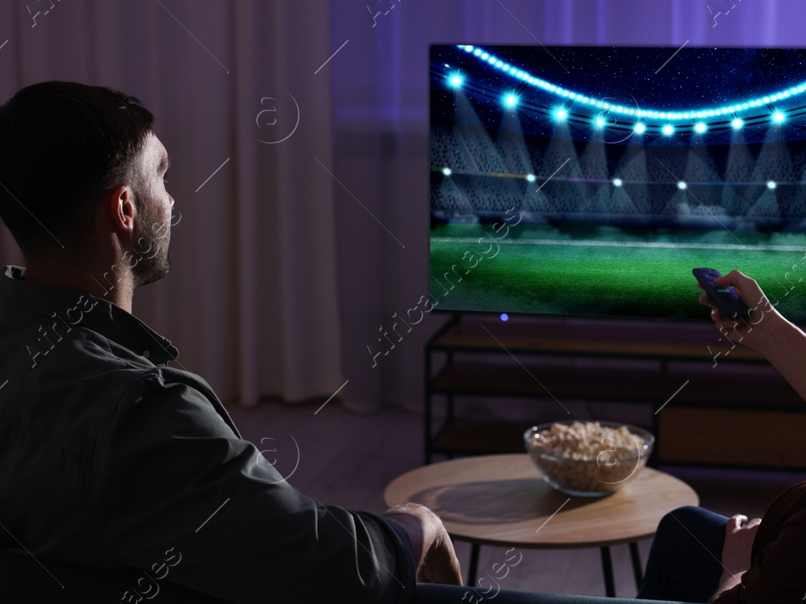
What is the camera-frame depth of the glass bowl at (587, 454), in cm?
254.7
